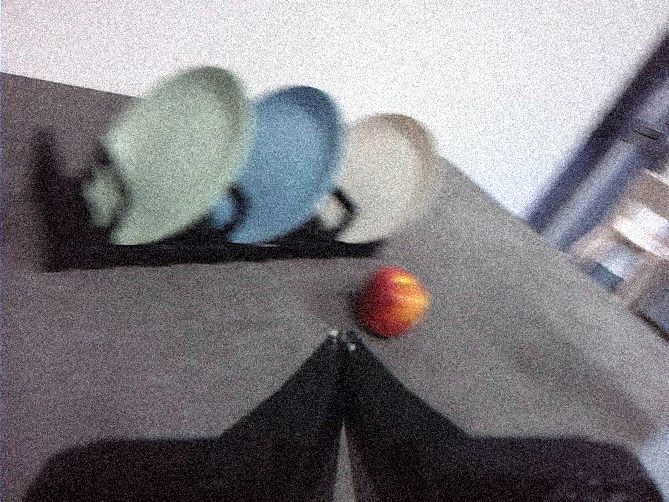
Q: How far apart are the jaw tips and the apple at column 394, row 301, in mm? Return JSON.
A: {"estimate_mm": 381}
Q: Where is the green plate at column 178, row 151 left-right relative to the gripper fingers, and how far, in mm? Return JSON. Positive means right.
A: {"right_mm": -172}
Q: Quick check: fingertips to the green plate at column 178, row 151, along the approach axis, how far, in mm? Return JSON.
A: {"estimate_mm": 390}
